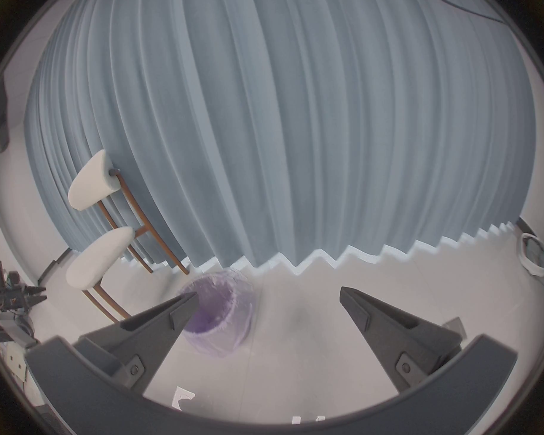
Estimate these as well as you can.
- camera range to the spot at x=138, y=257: 32 in
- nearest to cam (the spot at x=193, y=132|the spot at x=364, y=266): The spot at x=193, y=132
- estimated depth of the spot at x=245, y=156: 20 in
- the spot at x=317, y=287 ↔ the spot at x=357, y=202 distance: 16 in
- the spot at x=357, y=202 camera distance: 21 in
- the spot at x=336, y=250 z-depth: 27 in
